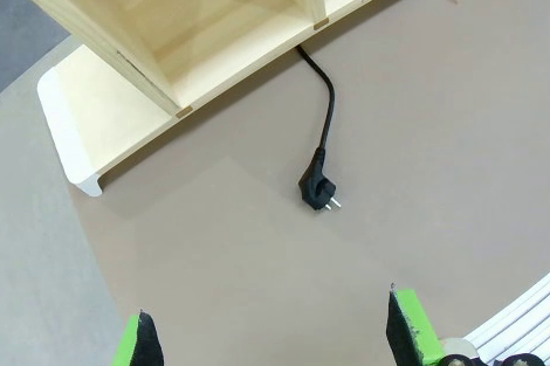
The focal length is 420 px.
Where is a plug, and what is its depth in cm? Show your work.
Pixel: (316, 190)
Edge pixels: (298, 186), (327, 178)
Size in pixels = √((327 - 298)² + (186 - 178)²) = 30 px
True size ≈ 3.3 cm
Depth = focal length · true size / size in pixels = 420 · 3.3 / 30 = 46.2 cm
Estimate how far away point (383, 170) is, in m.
0.478
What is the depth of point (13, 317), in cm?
153.0
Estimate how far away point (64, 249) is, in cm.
150.5
